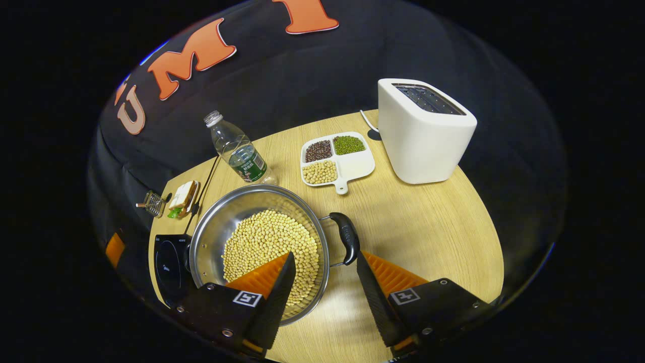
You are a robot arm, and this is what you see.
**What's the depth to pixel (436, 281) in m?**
roughly 0.067 m

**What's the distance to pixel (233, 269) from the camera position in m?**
roughly 0.258 m

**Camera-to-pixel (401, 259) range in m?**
roughly 0.211 m

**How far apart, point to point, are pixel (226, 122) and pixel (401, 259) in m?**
roughly 0.379 m

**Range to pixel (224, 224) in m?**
roughly 0.292 m

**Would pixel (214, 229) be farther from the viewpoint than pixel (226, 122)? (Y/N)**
Y

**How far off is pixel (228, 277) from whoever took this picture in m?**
roughly 0.249 m

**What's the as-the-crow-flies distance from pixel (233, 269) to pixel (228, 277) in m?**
roughly 0.024 m

